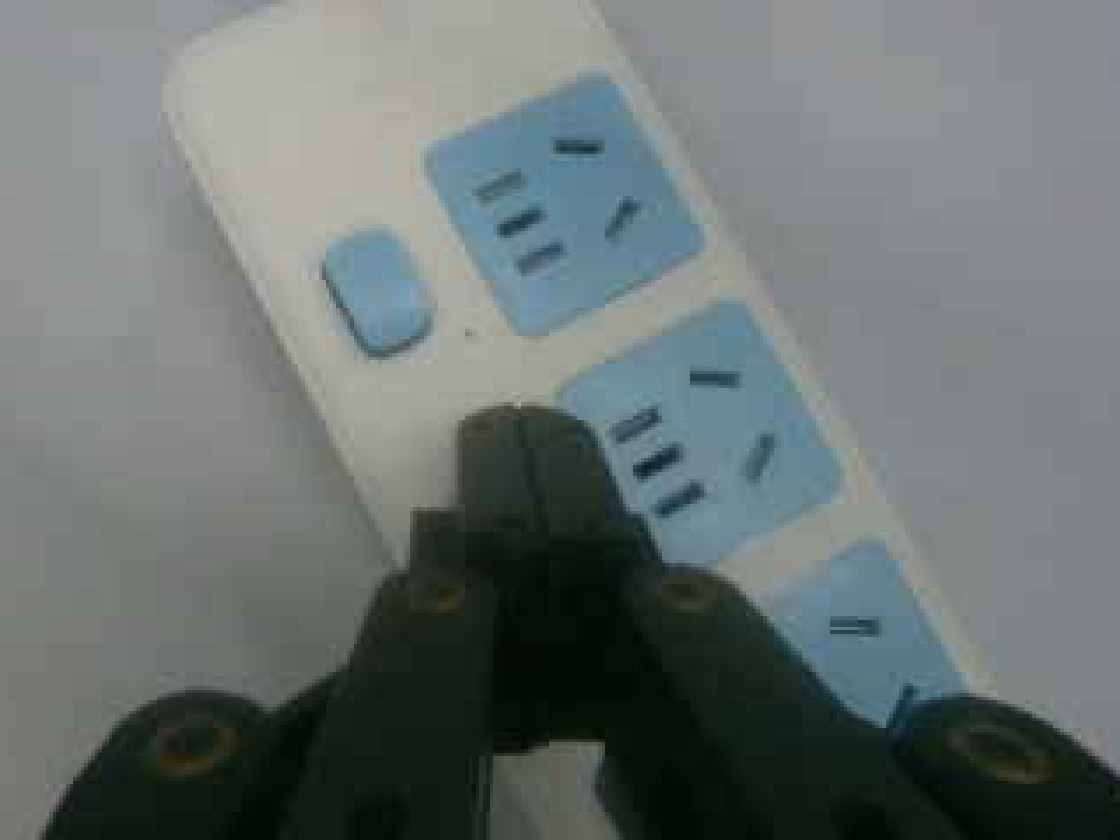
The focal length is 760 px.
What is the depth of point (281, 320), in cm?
11.2
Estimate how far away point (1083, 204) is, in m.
0.160
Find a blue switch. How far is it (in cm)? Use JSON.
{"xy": [372, 274], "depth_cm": 11.2}
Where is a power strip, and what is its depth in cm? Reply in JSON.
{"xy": [491, 253], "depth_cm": 11.5}
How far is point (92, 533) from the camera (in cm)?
13.4
